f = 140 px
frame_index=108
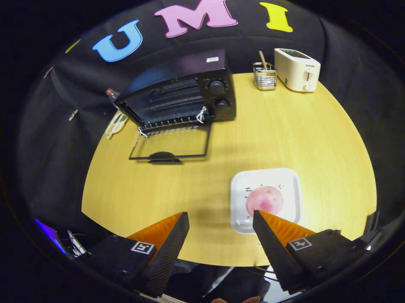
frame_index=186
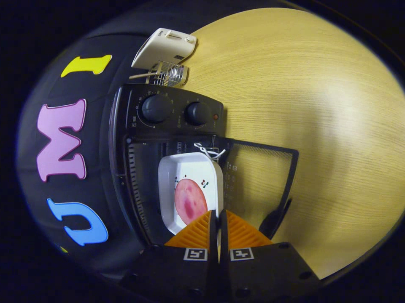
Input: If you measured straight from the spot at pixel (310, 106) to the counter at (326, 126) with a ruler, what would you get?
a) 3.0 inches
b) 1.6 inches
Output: b
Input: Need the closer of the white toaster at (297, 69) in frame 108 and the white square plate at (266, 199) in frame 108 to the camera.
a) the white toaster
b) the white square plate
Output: b
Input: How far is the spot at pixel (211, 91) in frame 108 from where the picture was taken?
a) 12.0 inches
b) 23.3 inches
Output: a
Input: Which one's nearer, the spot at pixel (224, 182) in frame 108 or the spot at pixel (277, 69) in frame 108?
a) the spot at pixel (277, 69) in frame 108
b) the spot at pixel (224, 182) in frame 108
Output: b
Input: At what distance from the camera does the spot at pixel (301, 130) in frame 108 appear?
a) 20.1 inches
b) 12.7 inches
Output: b
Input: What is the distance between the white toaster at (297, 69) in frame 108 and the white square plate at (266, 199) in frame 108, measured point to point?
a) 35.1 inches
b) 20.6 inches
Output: b
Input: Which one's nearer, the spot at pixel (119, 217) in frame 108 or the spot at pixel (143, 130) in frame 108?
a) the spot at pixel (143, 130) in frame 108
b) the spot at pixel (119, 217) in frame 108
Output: b
